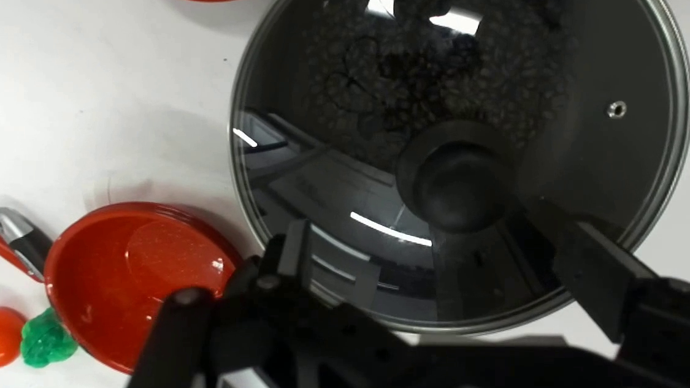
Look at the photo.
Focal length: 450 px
Q: Need the camera-distance difference: point (88,248) minus point (492,175).
A: 69.2 cm
B: 33.7 cm
C: 16.4 cm
A: C
Q: Tell me the distance from the viewpoint to point (134,354).
A: 22.0 cm
B: 39.0 cm
A: B
Q: What's the range from the camera to point (546,383)?
A: 8.7 cm
B: 14.0 cm
A: A
